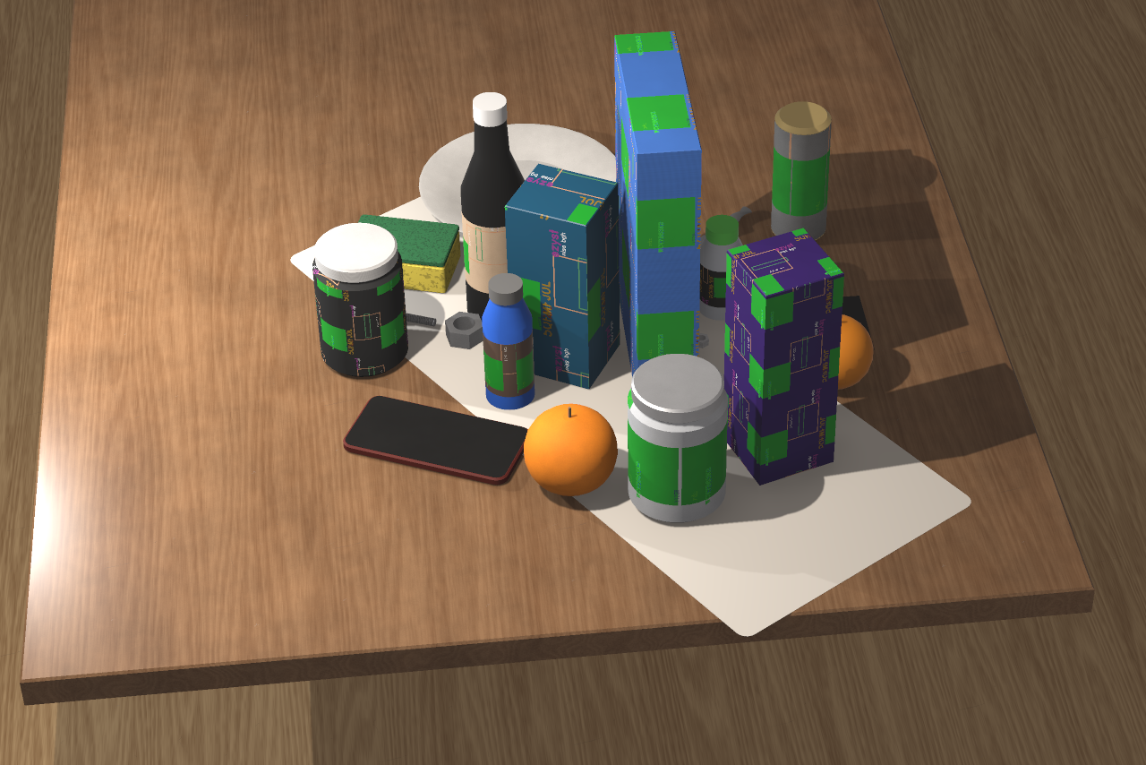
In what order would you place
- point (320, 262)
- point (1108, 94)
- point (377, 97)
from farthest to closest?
point (1108, 94) > point (377, 97) > point (320, 262)

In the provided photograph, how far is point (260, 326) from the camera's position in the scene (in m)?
2.48

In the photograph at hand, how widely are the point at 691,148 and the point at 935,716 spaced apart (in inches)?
45.49

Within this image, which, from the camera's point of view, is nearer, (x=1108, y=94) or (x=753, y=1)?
(x=753, y=1)

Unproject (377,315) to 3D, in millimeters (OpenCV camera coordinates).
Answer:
(-174, -59, 2374)

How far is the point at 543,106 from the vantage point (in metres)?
2.76

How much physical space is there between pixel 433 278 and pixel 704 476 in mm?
406

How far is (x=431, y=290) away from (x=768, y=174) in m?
0.38

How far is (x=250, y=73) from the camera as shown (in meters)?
2.82

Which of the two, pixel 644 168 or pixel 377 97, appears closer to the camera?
pixel 644 168

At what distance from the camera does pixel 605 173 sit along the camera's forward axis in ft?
8.65

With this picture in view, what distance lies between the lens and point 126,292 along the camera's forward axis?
2.53 m

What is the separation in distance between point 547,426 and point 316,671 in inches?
11.30

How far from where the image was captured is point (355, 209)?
2624 mm

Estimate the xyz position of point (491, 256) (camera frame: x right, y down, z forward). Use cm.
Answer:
(-7.4, -11.4, 242.1)

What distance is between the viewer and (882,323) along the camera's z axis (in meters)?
2.47

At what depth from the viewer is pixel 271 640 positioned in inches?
85.16
